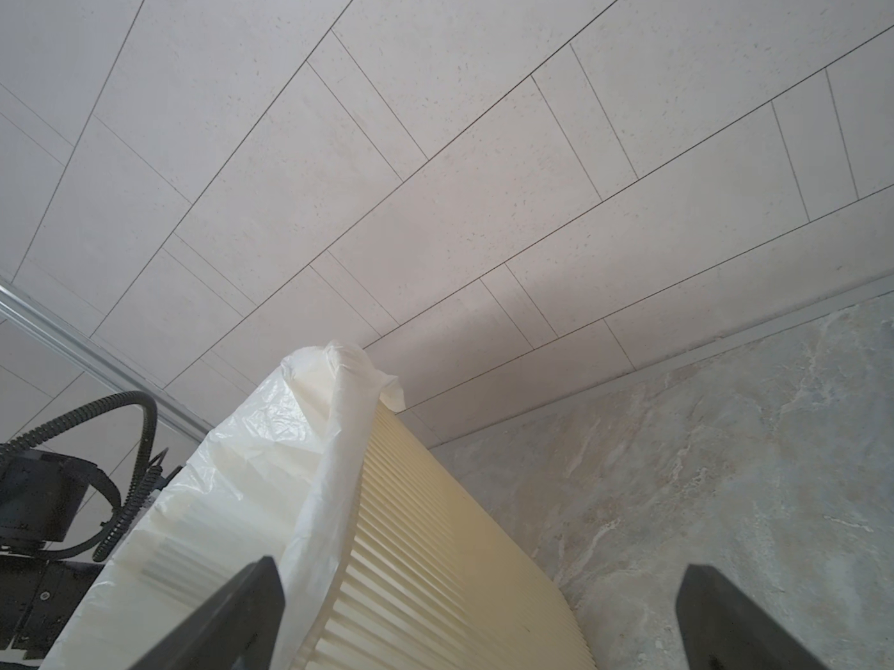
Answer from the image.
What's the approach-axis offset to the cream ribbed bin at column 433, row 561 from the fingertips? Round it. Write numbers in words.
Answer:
Ten centimetres.
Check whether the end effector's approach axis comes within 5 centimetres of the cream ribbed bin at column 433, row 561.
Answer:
Nope.
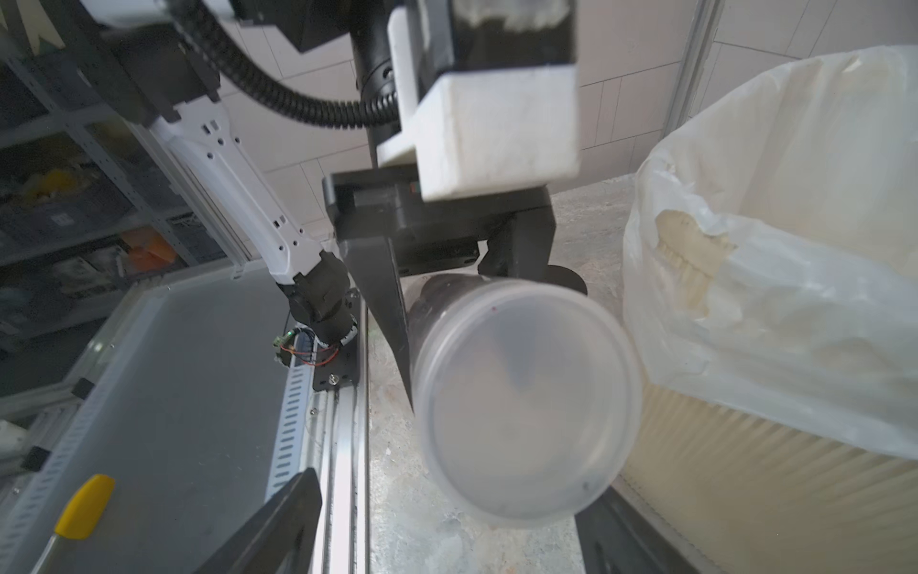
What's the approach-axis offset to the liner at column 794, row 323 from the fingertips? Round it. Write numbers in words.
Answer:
Four centimetres.
